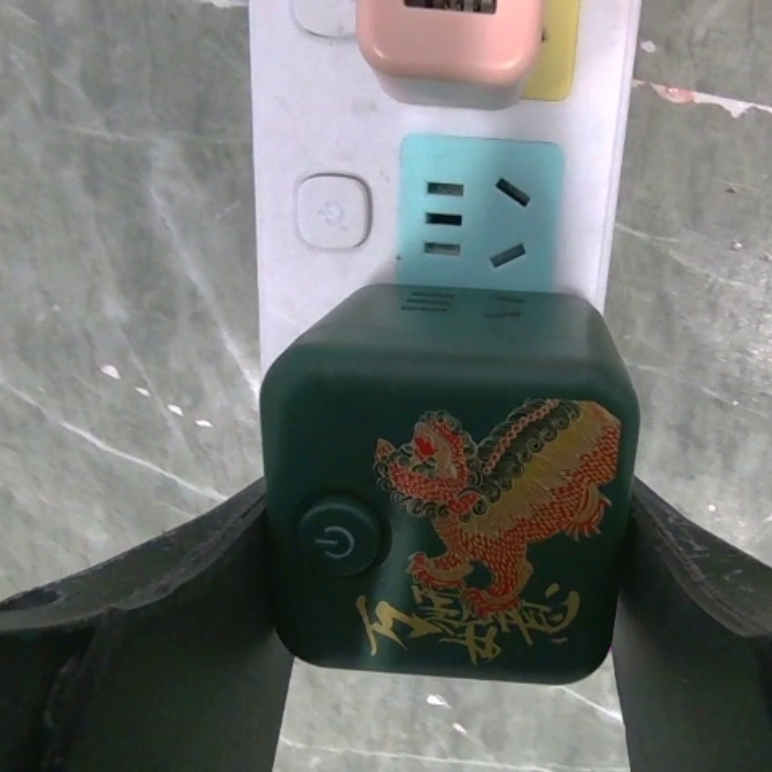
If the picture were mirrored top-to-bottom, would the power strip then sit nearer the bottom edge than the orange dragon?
yes

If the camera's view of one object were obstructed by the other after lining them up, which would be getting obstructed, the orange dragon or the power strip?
the power strip

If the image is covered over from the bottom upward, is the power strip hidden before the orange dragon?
no

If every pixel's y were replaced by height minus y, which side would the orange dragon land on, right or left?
right

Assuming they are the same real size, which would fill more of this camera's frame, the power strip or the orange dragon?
the orange dragon

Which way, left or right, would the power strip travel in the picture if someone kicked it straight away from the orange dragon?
left

